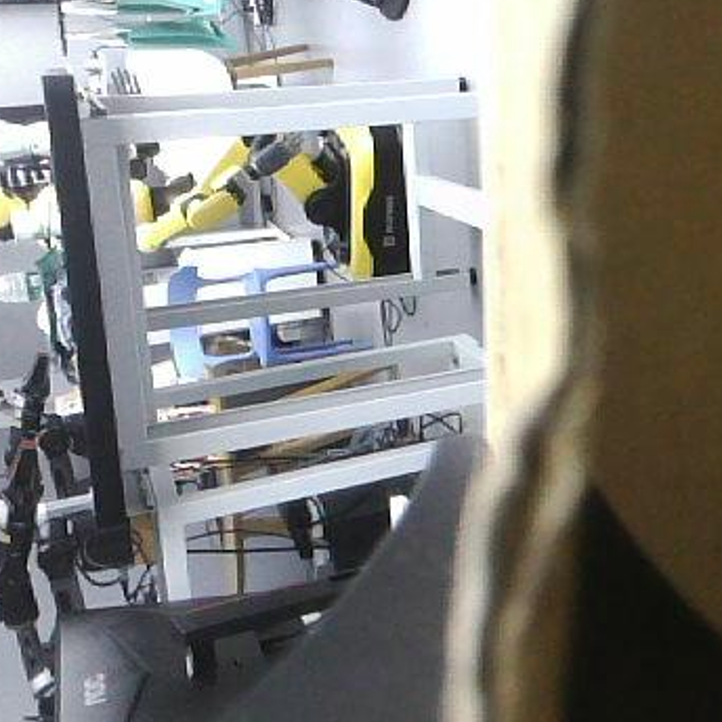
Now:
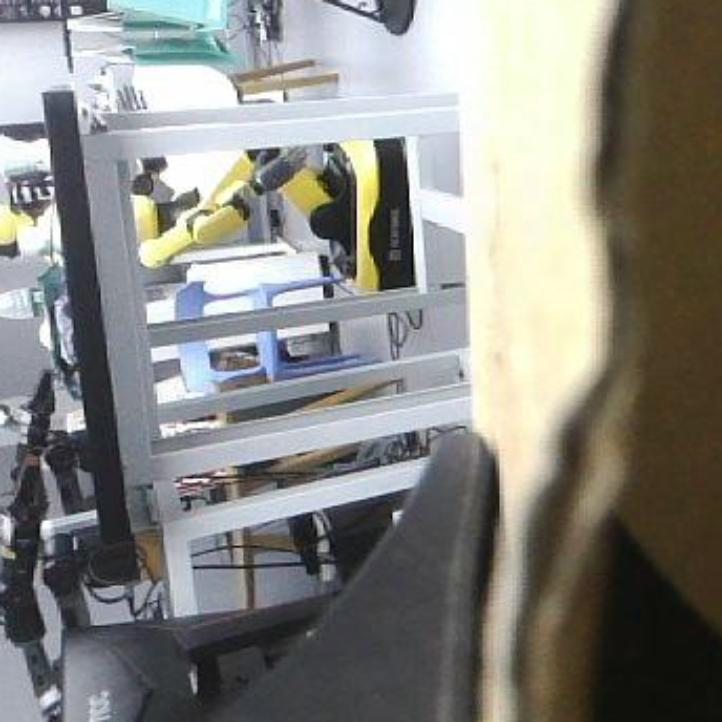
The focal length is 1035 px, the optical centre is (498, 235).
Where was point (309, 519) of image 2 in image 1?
[303, 505]
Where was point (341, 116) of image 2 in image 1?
[338, 102]
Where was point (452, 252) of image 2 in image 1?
[448, 240]
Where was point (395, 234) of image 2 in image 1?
[390, 220]
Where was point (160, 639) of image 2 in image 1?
[157, 622]
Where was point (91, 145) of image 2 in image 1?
[90, 130]
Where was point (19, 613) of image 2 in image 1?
[13, 596]
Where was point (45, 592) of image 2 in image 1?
[39, 575]
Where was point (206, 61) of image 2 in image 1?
[200, 45]
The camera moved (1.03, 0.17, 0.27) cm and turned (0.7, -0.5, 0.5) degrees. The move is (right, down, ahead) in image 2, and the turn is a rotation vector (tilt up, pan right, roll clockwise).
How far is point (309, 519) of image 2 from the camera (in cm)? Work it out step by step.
In image 1: (303, 505)
Lens distortion: small
With the camera's turn undone = (303, 505) rotated by (-0.7, 0.5, -0.5) degrees = (314, 520)
Disparity in x = 314 - 309 = 5 px, too small to triangulate
Depth ≈ 235.8 cm
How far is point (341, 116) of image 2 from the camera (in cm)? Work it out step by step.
In image 1: (338, 102)
Lens distortion: small
With the camera's turn undone = (338, 102) rotated by (-0.7, 0.5, -0.5) degrees = (346, 116)
Disparity in x = 346 - 341 = 5 px, too small to triangulate
Depth ≈ 193.0 cm
